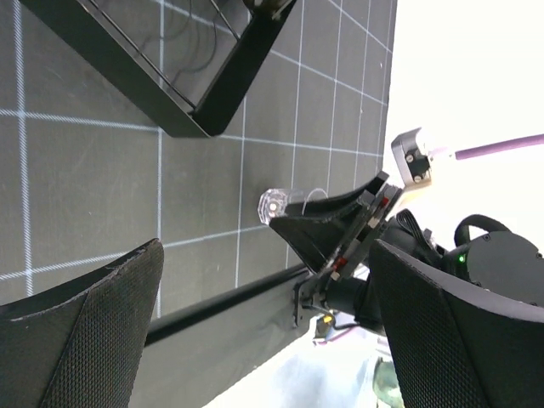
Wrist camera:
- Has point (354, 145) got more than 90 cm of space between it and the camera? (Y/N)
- N
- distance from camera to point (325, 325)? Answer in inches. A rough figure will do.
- 24 in
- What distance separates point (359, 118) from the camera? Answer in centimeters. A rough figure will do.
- 61 cm
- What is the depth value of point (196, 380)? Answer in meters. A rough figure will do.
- 0.37 m
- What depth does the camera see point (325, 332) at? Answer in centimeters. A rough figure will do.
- 60 cm
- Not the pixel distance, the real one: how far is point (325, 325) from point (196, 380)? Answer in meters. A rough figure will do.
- 0.29 m
